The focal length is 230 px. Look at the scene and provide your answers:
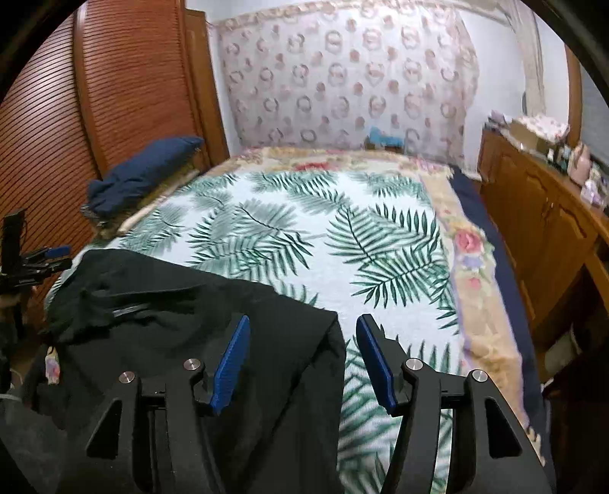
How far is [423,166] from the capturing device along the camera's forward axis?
1.286 metres

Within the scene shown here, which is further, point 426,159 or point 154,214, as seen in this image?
point 426,159

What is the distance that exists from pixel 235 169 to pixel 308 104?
3.624ft

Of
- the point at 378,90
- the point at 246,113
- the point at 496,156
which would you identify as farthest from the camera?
the point at 246,113

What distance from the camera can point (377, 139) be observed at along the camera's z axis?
183.4 cm

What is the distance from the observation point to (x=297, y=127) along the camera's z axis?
2060mm

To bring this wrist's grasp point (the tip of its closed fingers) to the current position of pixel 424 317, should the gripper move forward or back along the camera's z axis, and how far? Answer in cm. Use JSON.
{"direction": "forward", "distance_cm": 9.5}

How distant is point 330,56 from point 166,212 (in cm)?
200.0

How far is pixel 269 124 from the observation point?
2102 millimetres

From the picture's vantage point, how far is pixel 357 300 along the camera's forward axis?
9.78 inches

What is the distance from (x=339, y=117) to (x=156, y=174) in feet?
6.275

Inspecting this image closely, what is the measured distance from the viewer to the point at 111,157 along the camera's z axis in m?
0.752

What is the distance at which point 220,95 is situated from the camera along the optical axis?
189.8cm

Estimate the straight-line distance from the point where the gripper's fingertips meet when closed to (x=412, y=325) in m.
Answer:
0.140

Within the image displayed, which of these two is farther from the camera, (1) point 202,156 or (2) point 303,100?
(2) point 303,100

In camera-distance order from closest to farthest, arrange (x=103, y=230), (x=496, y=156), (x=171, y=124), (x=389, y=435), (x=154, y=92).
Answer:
(x=389, y=435) → (x=103, y=230) → (x=154, y=92) → (x=171, y=124) → (x=496, y=156)

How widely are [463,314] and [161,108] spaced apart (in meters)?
1.583

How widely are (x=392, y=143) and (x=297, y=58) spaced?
45.11 inches

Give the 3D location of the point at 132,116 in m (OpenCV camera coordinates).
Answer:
(-0.853, -0.702, 0.783)

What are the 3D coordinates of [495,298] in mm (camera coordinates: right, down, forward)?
(515, 106, 507)

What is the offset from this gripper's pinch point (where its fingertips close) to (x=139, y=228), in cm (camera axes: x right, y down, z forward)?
(-35.8, -10.5, 29.2)

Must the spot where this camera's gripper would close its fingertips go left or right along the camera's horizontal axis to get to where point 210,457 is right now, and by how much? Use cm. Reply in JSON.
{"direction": "left", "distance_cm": 2.5}

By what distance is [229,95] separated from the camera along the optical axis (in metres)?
1.942

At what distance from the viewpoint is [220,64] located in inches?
66.23

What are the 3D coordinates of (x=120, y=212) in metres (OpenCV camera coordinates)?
(-0.401, -0.102, 0.399)

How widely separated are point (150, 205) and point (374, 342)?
56.0cm

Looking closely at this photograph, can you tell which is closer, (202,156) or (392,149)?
(202,156)
